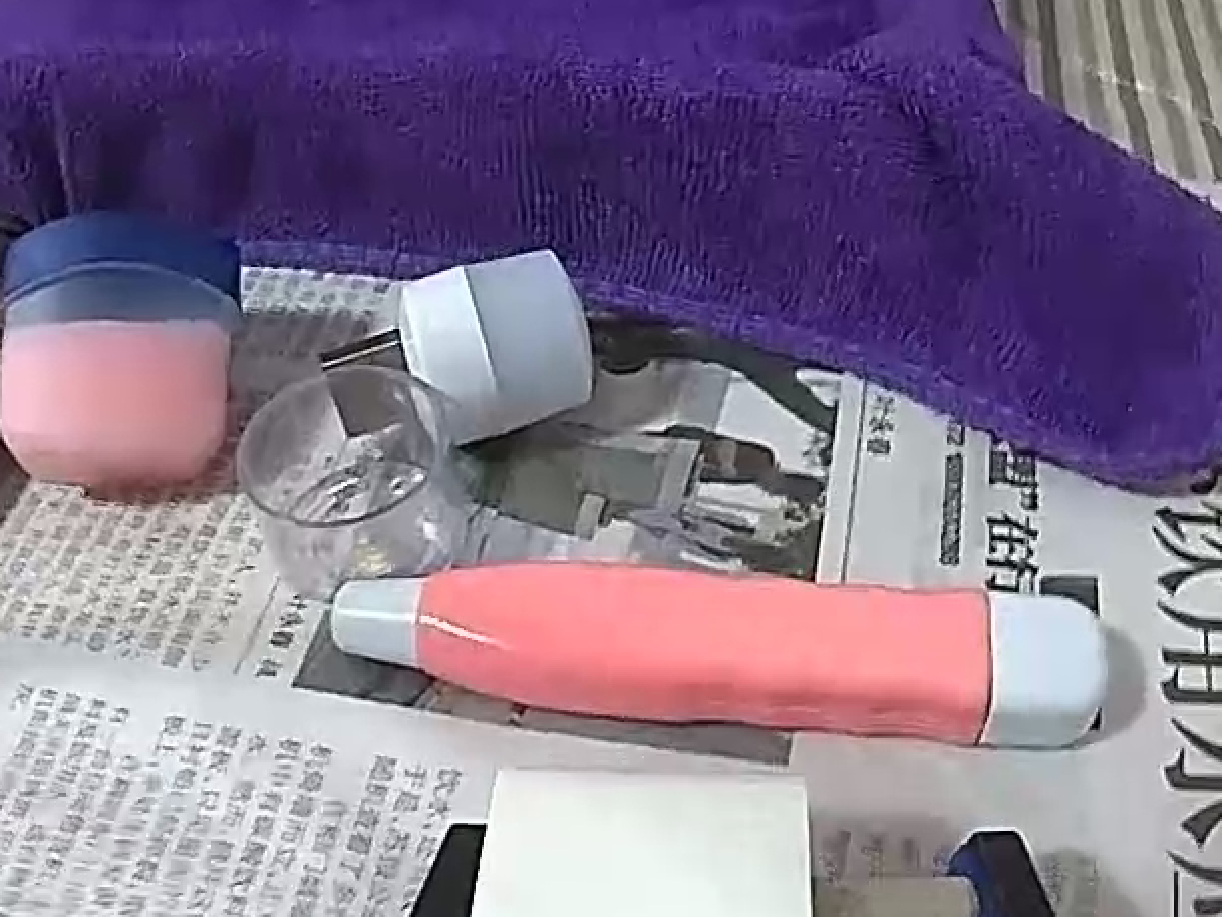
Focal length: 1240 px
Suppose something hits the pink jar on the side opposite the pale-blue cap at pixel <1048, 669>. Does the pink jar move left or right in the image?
right
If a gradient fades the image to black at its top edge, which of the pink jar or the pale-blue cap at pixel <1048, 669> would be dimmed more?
the pink jar
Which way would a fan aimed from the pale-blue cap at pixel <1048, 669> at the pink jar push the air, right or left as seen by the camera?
left
